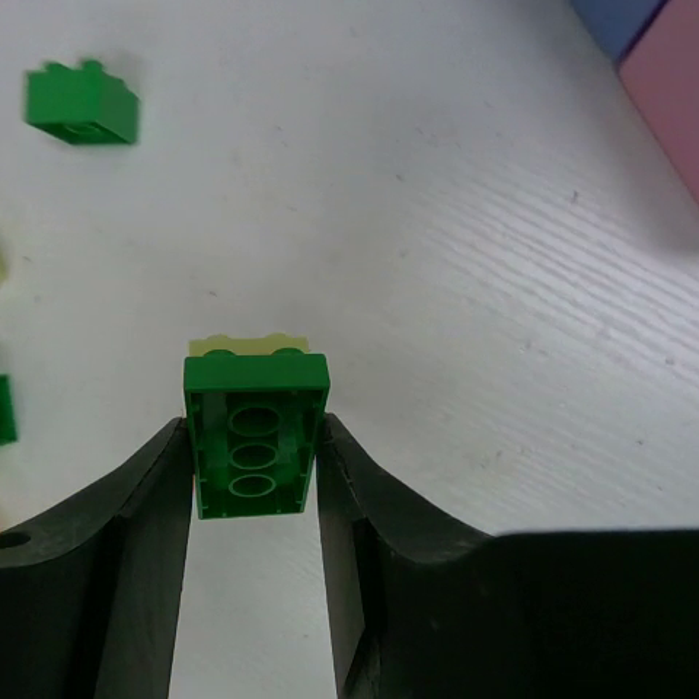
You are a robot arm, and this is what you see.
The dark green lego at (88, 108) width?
Roughly 0.042 metres.
